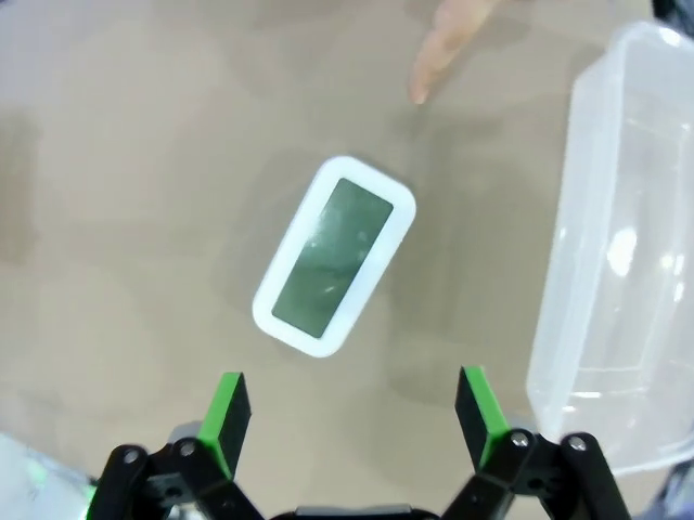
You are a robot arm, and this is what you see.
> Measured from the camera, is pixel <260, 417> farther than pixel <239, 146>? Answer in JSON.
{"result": true}
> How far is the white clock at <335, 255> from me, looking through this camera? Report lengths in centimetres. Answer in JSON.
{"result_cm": 26.3}
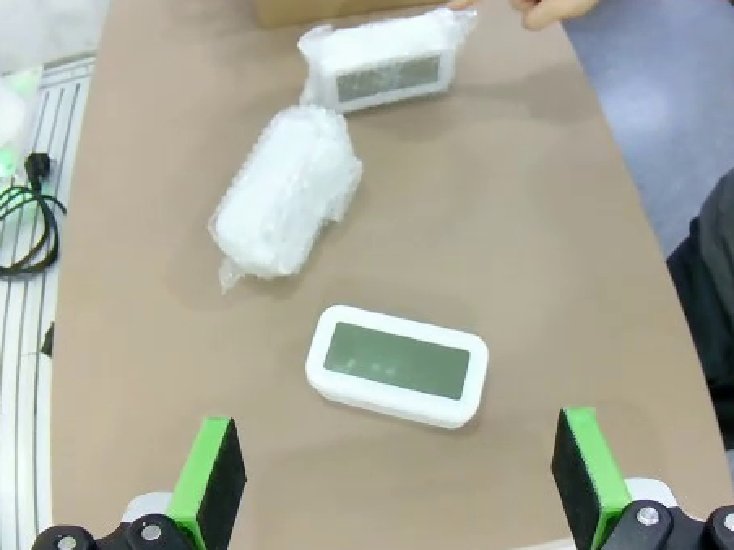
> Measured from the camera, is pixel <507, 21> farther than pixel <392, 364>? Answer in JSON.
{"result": true}
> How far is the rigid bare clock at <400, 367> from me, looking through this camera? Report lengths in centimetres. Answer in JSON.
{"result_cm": 44.5}
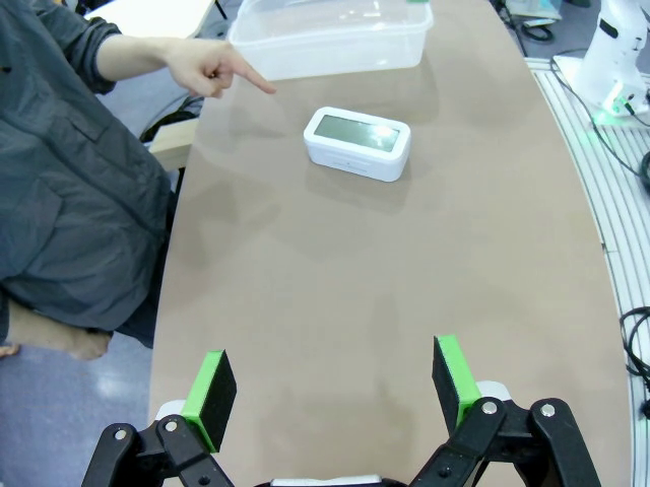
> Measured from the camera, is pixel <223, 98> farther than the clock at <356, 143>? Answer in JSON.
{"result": true}
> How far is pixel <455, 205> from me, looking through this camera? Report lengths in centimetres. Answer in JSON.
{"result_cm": 45.5}
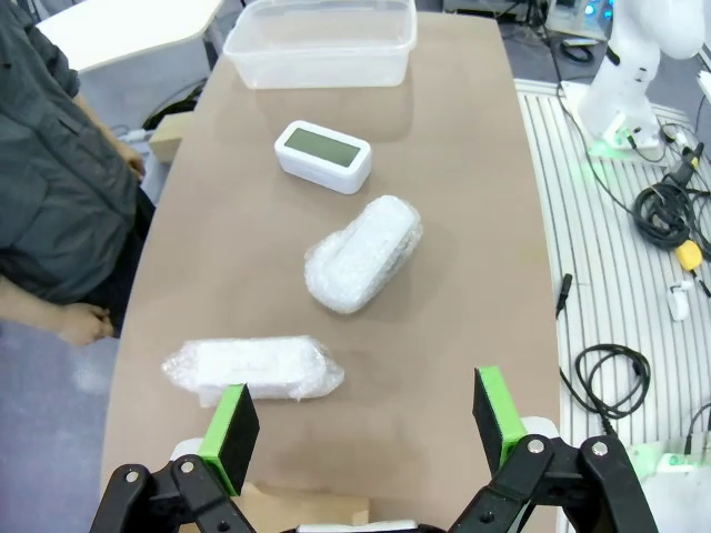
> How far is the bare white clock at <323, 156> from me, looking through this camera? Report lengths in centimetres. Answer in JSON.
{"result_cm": 55.2}
